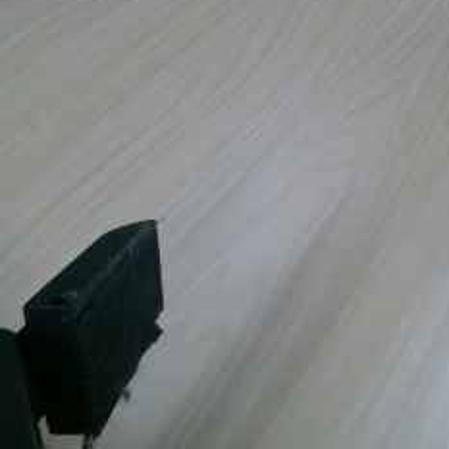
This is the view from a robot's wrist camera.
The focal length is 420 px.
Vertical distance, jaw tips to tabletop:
5.1 inches
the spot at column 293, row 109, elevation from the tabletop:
0.0 inches
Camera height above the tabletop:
9.2 inches
